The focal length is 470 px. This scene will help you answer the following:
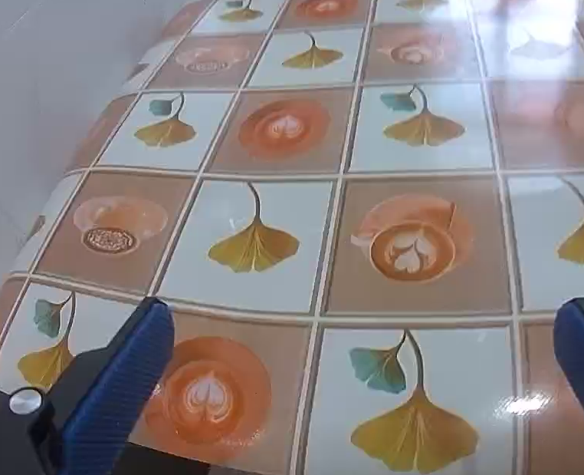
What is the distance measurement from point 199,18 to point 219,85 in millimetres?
162

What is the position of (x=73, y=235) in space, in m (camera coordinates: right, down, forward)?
(-0.154, 0.003, 0.305)

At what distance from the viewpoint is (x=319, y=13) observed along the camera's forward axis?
44.3 centimetres

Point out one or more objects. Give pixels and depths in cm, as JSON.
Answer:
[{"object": "low table", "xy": [420, 136], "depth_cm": 29.9}]

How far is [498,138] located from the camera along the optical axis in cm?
28.2

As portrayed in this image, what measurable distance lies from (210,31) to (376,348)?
388 mm

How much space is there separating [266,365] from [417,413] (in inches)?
3.02

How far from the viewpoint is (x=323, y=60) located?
383 mm

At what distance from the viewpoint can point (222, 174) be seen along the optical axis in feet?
1.05

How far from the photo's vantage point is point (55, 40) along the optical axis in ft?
1.23

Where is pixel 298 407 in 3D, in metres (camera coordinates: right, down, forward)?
(0.001, 0.080, 0.212)

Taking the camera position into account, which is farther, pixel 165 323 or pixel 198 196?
pixel 198 196

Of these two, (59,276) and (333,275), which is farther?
(59,276)

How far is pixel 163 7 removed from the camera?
0.55 meters

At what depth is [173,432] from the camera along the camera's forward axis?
21.7 centimetres

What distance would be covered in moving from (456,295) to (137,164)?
244mm

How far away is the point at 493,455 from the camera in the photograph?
17.3 cm

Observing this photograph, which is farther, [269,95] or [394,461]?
[269,95]
